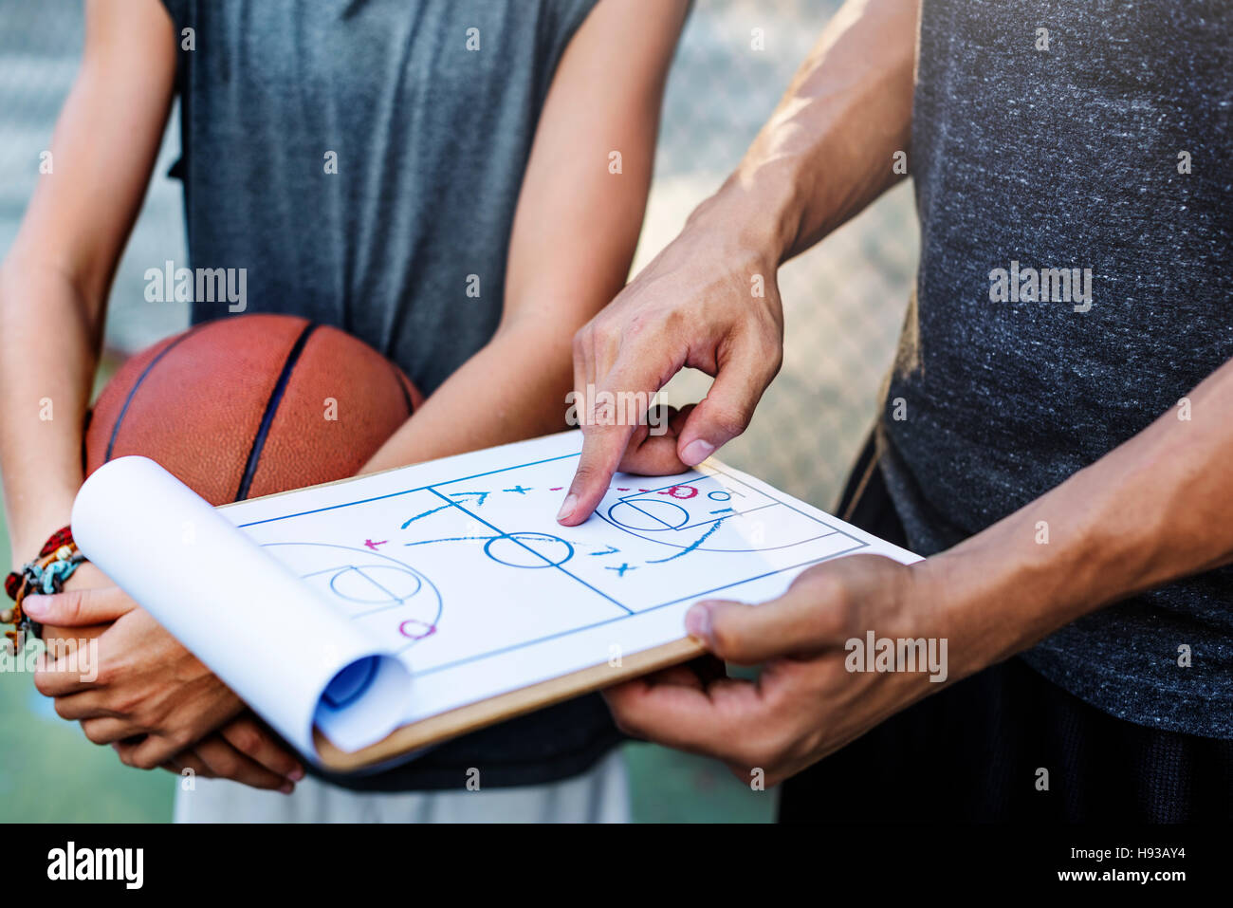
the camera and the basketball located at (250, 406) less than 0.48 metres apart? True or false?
false

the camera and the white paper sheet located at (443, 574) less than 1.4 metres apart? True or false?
true

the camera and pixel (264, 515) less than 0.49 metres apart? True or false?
false

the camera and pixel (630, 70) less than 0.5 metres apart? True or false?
false

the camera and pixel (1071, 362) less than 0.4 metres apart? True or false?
false

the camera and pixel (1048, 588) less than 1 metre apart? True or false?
true

